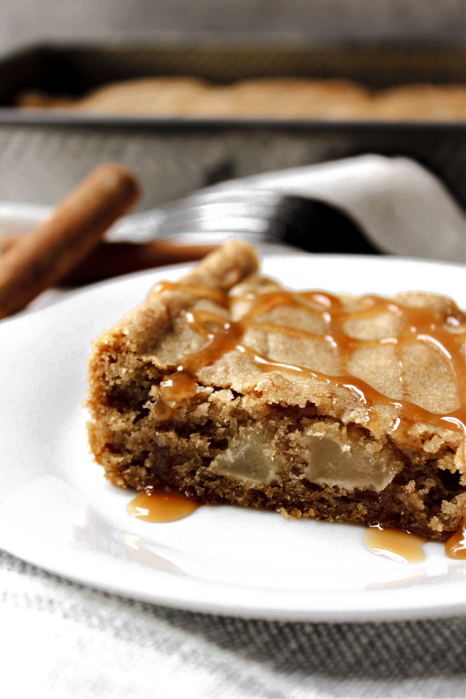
At full length, the caramel sauce pool @ (160, 506) measures close to two centimetres.
Comparing how far the caramel sauce pool @ (160, 506) and the silver fork are from the camera, the farther is the silver fork.
